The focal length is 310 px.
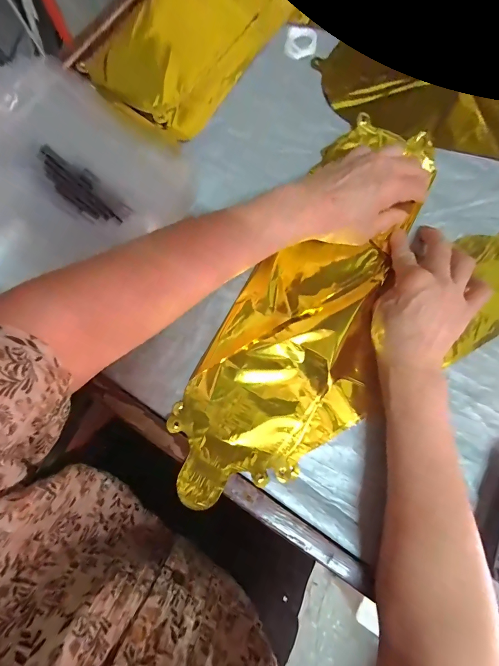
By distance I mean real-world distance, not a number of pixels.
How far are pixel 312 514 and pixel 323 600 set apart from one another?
88.3 centimetres

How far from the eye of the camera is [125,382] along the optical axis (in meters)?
0.301

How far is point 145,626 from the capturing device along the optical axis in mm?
211

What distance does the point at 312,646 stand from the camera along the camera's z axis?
0.887m

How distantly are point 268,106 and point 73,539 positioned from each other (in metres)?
0.487

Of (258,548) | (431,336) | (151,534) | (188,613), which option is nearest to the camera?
(188,613)

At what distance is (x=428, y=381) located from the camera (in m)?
0.267

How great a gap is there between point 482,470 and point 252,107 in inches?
18.47

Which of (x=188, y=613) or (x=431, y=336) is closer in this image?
(x=188, y=613)

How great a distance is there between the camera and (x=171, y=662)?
0.204 m

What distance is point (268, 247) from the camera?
0.277 meters

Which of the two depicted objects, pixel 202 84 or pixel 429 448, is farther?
pixel 202 84

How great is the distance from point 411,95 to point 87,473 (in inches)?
21.30

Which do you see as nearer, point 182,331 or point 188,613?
point 188,613

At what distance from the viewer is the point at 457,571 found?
21.8 cm

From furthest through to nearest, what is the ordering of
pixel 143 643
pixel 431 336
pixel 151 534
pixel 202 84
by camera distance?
pixel 202 84 > pixel 151 534 > pixel 431 336 > pixel 143 643

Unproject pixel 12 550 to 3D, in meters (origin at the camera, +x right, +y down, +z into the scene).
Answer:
(-0.150, 0.138, 0.199)

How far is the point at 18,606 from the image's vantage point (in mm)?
181

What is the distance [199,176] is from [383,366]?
281 millimetres

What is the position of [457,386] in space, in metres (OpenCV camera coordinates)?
(0.212, 0.054, 0.320)

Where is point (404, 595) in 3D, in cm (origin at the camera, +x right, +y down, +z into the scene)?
(11.3, 19.2, 22.9)

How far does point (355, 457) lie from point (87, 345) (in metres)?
0.258

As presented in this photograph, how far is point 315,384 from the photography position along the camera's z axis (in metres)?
0.314
